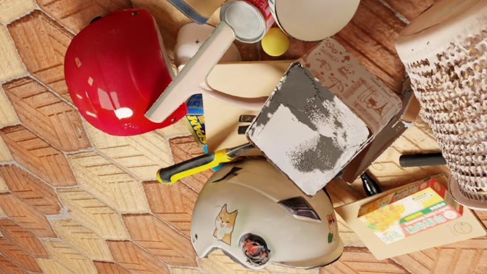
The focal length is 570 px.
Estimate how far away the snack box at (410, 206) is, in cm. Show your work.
Endpoints: (365, 226), (449, 194)
Real size: about 14.6 cm
Size in the image = sqrt((449 - 365)^2 + (226 - 194)^2) = 90 px
Depth = focal length * real size / size in the image = 570 * 14.6 / 90 = 92.5 cm
